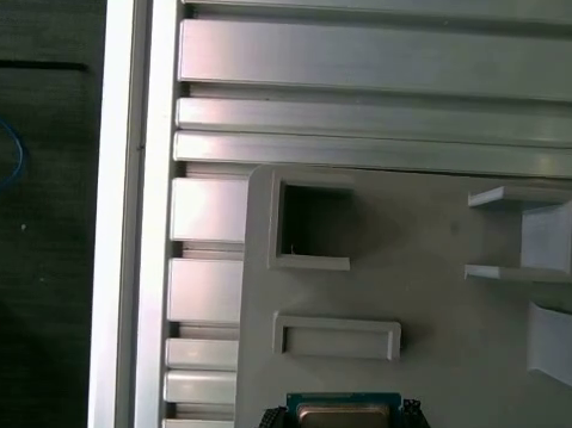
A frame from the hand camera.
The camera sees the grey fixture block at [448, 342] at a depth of 22.2 centimeters.
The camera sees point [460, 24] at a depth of 24.0 centimeters.
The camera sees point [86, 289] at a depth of 109.0 centimeters.
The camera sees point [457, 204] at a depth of 22.6 centimeters.
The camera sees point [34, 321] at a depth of 108.8 centimeters.
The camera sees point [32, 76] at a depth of 114.2 centimeters.
